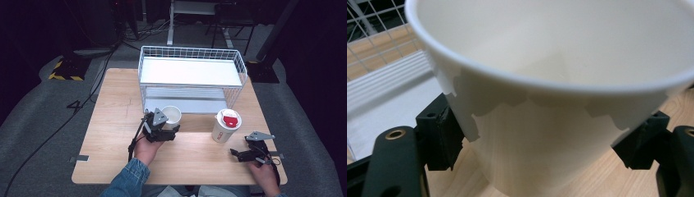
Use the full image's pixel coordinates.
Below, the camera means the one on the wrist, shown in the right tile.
1. Along the viewing direction, how far away is the spot at pixel <656, 124>? No need to be exact.
7 cm
2. How far does the spot at pixel <422, 88> lie from the point of view of this shot? No need to be exact.
24 cm
3. What's the distance from my viewpoint to the spot at pixel <454, 180>? No need to be exact.
18 cm
4. Please tell me the depth of the spot at pixel <361, 123> as seen from the camera. No need to be exact.
20 cm
5. How far off is the spot at pixel <349, 96> from whoever took this picture? No need to be exact.
23 cm
6. How far is the spot at pixel <455, 176> from me, looking through this camera? No need to be exact.
18 cm
7. how about the spot at pixel <381, 126>, is it farther than 9 cm from the camera
Reply YES or NO.
YES
